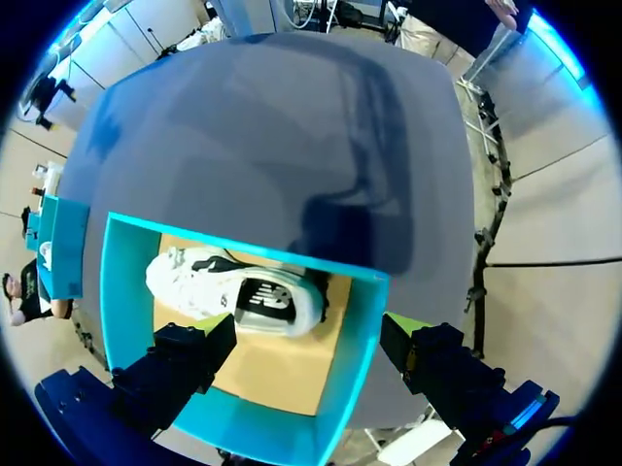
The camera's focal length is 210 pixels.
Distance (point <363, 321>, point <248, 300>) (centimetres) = 15.4
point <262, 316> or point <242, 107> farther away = point <242, 107>
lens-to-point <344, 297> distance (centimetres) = 30.2
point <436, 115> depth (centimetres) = 33.8
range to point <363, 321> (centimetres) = 19.4
